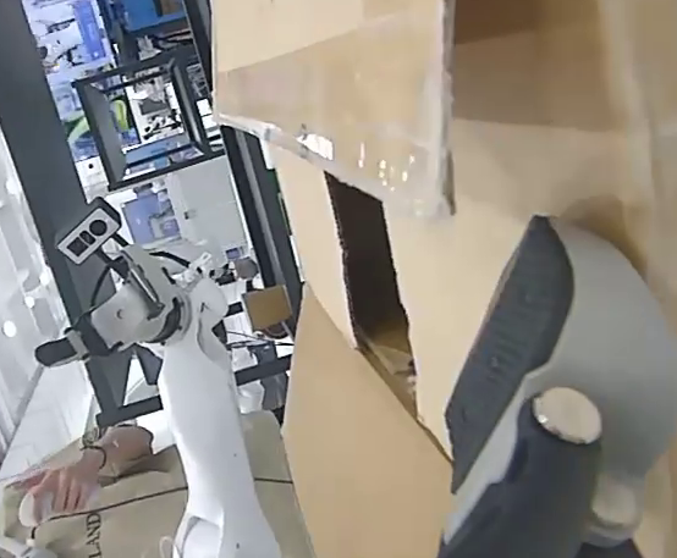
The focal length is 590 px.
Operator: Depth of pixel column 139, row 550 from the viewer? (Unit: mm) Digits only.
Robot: 958
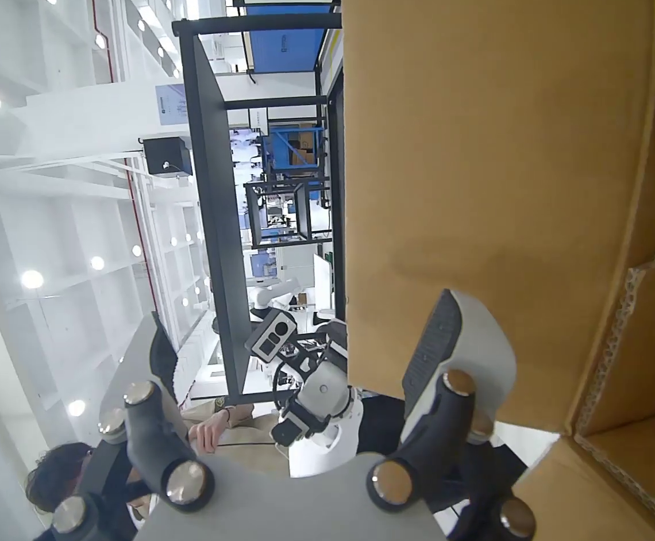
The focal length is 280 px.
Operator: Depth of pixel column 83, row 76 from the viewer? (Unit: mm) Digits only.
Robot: 3332
